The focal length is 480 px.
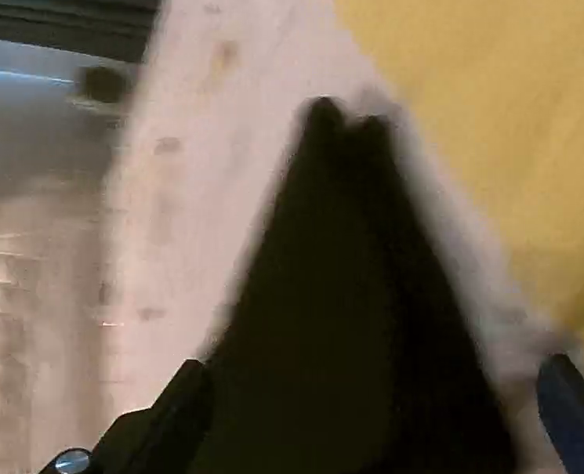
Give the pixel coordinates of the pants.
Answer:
(342, 339)

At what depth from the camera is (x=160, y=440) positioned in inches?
3.29

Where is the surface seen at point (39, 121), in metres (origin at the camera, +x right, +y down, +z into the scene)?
(-1.572, -0.688, 2.598)

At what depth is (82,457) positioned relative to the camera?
2.95 inches

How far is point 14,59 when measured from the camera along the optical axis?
2.651 m

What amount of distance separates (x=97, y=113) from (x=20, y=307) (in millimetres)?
1359

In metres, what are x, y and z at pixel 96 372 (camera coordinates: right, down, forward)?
(-0.687, 0.457, 1.520)

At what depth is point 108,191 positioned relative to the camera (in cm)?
205.3

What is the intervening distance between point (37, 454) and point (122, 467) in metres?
1.618

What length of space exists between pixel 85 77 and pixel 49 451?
220.7cm

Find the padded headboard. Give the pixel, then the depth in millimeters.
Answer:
(38, 316), 1652 millimeters

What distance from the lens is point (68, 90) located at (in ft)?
9.198

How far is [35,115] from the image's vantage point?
262.4 cm

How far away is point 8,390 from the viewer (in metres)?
1.453

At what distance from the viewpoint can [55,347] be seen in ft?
5.161

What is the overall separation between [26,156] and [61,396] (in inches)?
60.67
